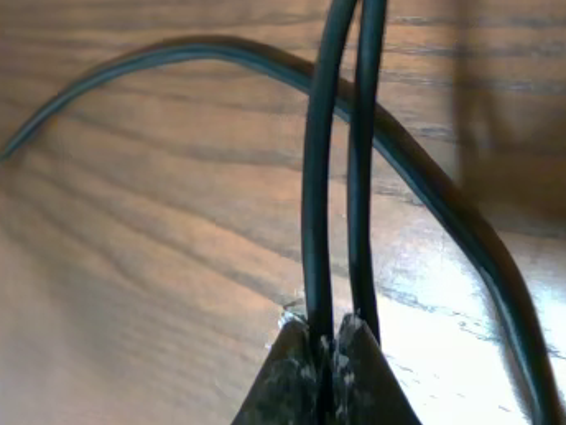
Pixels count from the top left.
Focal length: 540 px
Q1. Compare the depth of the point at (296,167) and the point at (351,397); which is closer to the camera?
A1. The point at (351,397)

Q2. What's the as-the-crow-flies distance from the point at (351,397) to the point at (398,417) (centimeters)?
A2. 0.7cm

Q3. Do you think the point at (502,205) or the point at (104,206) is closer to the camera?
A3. The point at (502,205)

